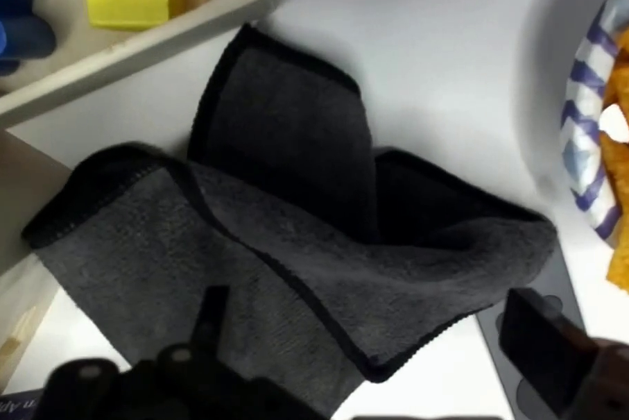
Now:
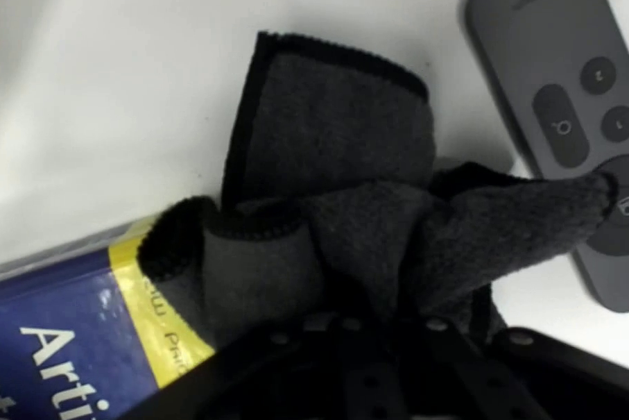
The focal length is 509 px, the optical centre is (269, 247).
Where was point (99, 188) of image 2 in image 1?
hidden
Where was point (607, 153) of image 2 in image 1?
hidden
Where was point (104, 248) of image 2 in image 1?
hidden
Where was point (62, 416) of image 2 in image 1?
out of view
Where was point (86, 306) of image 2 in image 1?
out of view
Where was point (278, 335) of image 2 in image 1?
on the gripper
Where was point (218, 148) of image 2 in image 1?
hidden
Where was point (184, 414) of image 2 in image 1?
on the gripper
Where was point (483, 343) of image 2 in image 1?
on the gripper
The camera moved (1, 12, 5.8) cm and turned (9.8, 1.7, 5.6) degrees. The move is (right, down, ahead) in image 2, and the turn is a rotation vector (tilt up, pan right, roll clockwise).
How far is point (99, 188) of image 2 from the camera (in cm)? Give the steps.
In image 1: hidden, so can't triangulate
Depth ≈ 19.3 cm
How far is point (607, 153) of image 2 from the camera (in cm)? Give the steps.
In image 1: hidden, so can't triangulate
Depth ≈ 19.1 cm
